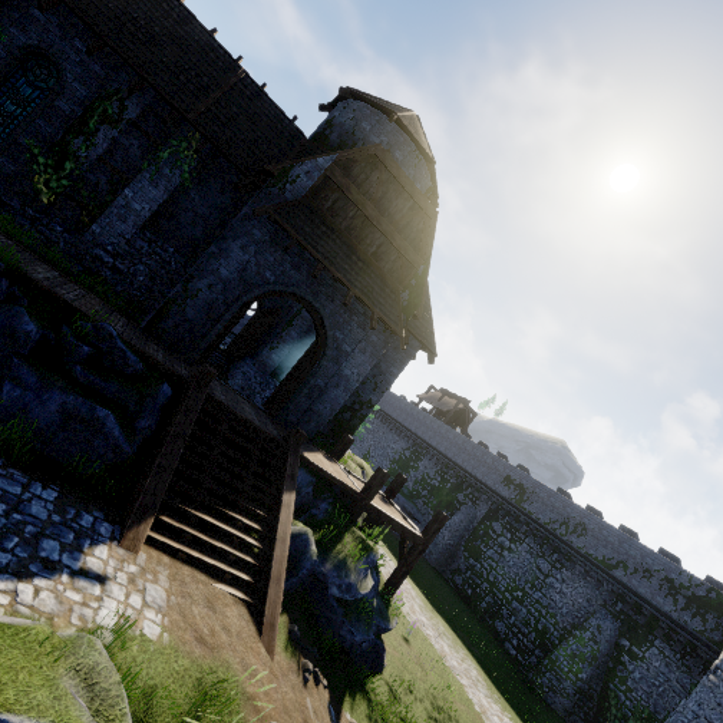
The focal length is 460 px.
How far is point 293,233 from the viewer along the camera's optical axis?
1339 cm

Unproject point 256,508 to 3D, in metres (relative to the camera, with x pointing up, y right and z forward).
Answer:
(-3.31, -2.35, 10.56)

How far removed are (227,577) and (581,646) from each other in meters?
24.8

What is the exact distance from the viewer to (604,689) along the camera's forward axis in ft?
79.6

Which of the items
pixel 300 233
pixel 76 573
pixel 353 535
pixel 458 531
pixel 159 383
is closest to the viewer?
pixel 76 573

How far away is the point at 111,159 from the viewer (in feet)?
48.1

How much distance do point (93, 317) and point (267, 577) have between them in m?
6.70

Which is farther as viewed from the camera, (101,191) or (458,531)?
(458,531)

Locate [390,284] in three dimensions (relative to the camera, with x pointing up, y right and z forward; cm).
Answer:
(265, 105, 1571)

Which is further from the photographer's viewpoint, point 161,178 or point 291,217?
point 161,178

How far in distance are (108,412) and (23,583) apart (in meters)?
3.57

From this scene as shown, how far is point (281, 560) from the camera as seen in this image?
9.94 metres

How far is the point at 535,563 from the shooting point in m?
31.3

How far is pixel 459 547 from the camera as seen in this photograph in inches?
1446

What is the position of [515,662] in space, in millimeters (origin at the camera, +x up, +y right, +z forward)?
(-18807, 9726, 28439)

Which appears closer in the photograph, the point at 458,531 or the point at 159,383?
the point at 159,383

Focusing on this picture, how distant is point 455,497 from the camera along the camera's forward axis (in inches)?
1585

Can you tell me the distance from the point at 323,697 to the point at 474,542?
94.3 feet

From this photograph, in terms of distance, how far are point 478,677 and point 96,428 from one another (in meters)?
19.9

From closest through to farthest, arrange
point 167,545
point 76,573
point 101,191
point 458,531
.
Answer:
point 76,573, point 167,545, point 101,191, point 458,531

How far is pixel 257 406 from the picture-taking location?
1510 centimetres

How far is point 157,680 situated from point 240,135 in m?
15.5

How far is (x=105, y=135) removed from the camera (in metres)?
14.3
